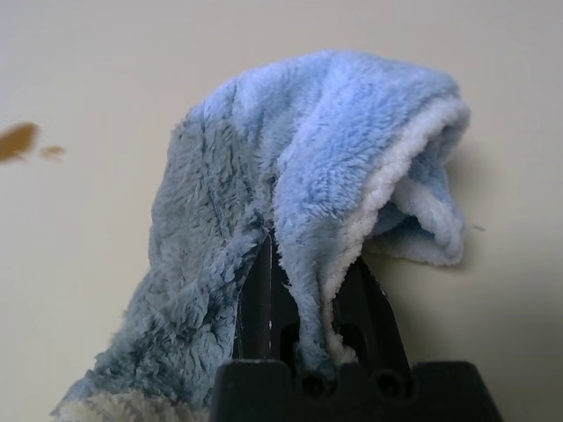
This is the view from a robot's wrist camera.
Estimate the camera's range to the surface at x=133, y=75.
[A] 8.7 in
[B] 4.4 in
A

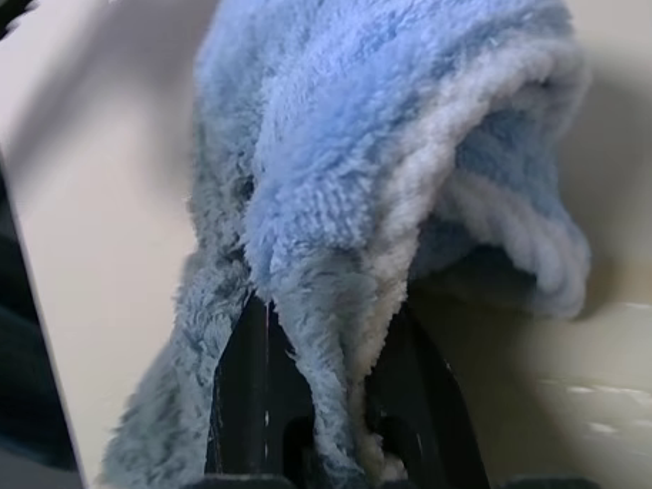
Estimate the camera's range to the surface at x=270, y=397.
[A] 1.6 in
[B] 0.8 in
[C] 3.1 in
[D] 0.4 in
C

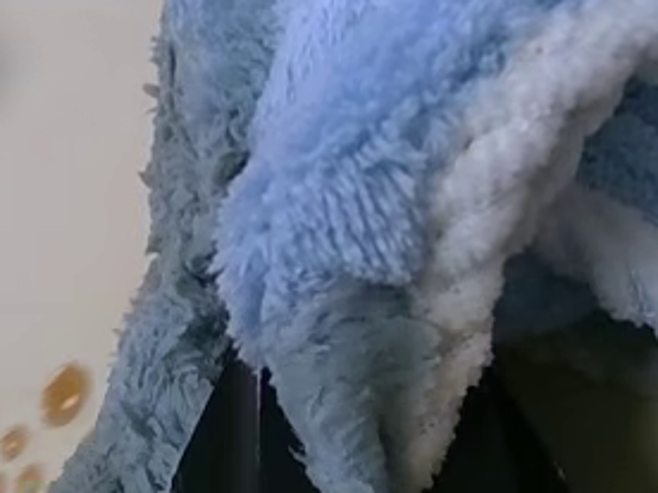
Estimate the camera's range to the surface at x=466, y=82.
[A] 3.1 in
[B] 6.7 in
A

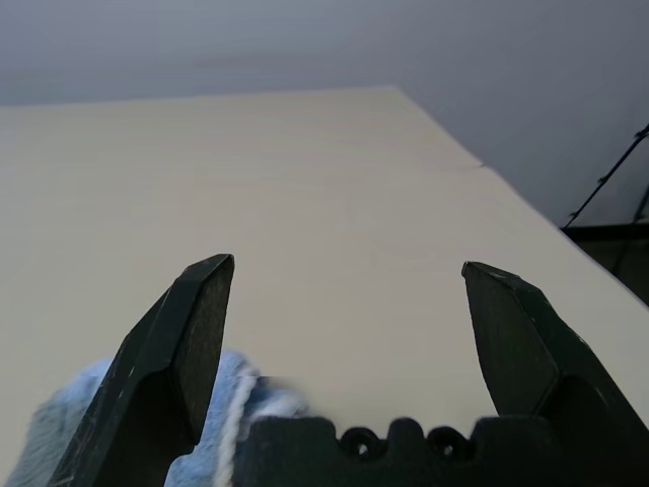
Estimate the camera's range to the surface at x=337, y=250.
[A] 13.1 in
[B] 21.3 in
A

